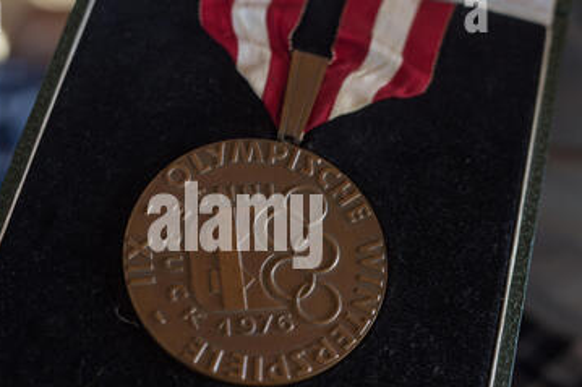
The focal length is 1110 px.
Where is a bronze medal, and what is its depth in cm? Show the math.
Pixel: (260, 285)
Endpoints: (127, 276), (386, 269)
Size in the image = √((386 - 127)² + (276 - 269)²) = 259 px
True size ≈ 7.0 cm
Distance from the camera = focal length · true size / size in the image = 1110 · 7.0 / 259 = 30.0 cm
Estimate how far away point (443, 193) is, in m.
0.320
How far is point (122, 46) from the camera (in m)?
0.336
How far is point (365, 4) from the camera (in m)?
0.340
